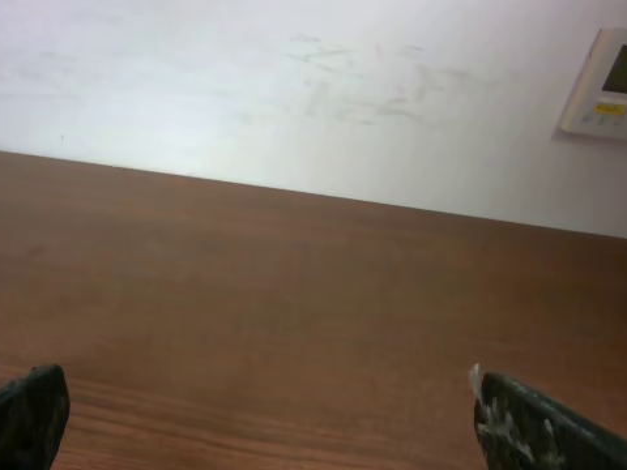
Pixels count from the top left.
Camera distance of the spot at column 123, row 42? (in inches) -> Approx. 21.0 inches
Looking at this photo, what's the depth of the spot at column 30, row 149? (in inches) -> Approx. 23.6 inches
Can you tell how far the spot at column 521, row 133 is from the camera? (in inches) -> Approx. 23.4 inches
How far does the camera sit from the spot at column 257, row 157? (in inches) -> Approx. 24.0 inches
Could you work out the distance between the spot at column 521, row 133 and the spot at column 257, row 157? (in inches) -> Approx. 14.2 inches
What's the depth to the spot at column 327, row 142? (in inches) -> Approx. 23.6 inches
